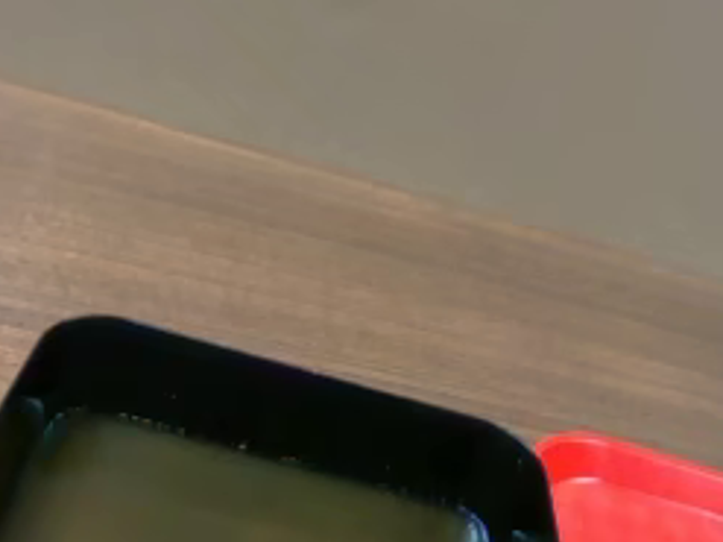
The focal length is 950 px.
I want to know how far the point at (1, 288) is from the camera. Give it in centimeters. 40.7 cm
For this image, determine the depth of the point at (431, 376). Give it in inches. 17.9 in
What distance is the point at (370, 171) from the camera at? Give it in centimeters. 62.8 cm
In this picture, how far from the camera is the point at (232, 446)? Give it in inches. 14.1 in
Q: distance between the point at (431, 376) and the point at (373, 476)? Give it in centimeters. 9.9 cm
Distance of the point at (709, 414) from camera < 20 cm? no
